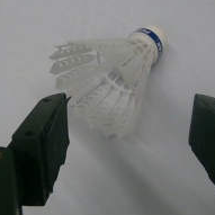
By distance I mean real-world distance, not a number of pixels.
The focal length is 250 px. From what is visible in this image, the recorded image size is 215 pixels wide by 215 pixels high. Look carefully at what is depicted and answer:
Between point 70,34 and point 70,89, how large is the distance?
0.058 meters

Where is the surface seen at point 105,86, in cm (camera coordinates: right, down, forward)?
(-0.1, -1.5, 16.8)

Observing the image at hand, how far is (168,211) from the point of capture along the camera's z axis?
136 millimetres

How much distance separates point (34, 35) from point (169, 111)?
129mm

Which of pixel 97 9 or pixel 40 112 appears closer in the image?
pixel 40 112

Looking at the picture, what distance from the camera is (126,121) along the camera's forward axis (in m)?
0.160

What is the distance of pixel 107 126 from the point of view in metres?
0.161

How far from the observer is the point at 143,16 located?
0.203 meters

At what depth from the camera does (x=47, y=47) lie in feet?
0.651

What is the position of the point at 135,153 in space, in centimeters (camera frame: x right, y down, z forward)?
(1.8, 2.9, 15.3)

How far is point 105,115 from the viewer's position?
0.536 feet

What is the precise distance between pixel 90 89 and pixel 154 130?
5.1 centimetres

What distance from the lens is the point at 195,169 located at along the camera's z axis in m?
0.145

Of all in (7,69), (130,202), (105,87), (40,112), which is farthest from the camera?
(7,69)

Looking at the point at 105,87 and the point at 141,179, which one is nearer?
the point at 141,179

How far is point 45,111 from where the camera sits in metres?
0.086

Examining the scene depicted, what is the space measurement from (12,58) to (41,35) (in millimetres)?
30

